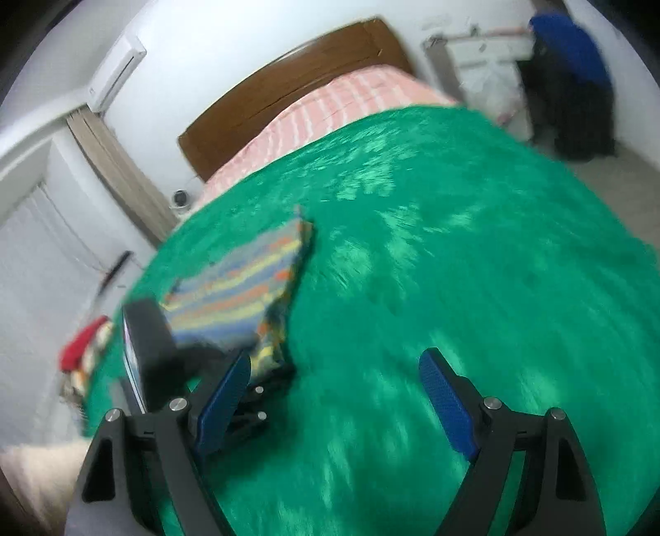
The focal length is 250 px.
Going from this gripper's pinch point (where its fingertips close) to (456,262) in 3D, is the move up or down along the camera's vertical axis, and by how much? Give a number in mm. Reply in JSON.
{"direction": "up", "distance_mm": 53}

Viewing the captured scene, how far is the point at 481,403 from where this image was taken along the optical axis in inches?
2.55

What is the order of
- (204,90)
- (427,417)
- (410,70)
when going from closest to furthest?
1. (427,417)
2. (410,70)
3. (204,90)

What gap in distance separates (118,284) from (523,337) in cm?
253.4

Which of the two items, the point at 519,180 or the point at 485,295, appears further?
the point at 519,180

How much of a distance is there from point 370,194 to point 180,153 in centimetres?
209.5

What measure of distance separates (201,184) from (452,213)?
2194 mm

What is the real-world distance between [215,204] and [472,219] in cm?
105.3

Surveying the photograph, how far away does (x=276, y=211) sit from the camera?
0.525 m

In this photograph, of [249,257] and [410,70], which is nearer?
[249,257]

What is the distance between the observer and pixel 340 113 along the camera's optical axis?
40.86 inches

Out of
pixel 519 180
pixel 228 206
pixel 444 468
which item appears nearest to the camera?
pixel 444 468

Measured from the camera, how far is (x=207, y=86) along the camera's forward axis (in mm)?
1255

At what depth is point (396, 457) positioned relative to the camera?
131 mm

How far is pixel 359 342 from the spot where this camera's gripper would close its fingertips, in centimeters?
8.4

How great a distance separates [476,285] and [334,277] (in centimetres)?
15.4

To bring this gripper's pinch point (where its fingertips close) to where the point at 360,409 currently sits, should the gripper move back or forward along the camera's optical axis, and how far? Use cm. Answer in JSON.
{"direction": "forward", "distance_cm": 3.8}

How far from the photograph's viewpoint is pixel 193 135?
4.866ft

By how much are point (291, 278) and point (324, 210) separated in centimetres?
14.9

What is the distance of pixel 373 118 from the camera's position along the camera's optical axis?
0.757 meters

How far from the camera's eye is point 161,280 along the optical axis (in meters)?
0.677

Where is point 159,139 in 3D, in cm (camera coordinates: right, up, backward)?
(-150.7, 122.8, -153.4)

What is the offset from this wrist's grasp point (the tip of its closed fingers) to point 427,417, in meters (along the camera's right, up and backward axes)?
(0.060, -0.051, -0.010)

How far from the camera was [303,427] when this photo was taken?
0.577 ft

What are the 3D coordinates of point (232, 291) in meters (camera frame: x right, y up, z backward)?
(-0.156, -0.015, -0.367)

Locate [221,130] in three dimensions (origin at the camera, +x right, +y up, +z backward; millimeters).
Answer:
(-812, 1093, -1449)

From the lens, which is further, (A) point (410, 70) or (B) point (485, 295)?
(A) point (410, 70)
